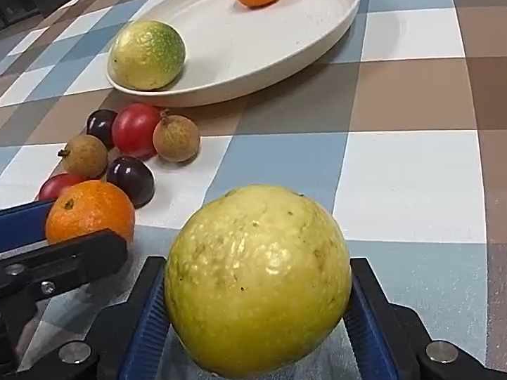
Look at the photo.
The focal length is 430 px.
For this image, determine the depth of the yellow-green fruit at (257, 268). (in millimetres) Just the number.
97
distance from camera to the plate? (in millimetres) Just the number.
340
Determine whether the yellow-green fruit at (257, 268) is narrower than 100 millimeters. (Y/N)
Y.
